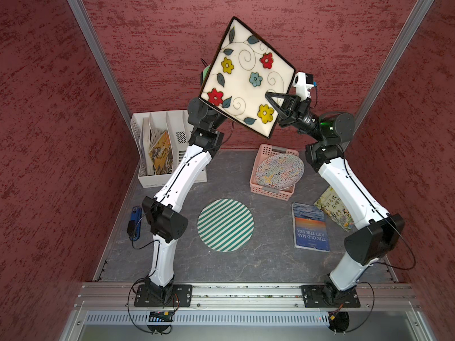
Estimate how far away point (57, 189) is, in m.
0.658
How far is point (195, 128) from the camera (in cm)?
50.3
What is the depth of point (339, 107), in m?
1.047
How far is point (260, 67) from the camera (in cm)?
51.2
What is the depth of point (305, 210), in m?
0.969
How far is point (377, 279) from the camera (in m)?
0.800
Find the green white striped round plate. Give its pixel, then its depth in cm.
(224, 225), 92.3 cm
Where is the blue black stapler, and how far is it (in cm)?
(134, 230), 85.1 cm
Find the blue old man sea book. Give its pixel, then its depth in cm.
(310, 231), 90.6 cm
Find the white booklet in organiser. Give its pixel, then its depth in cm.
(146, 137), 94.7 cm
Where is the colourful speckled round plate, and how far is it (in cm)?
(277, 171), 107.4 cm
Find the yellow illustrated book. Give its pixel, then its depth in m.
(160, 156), 0.998 m
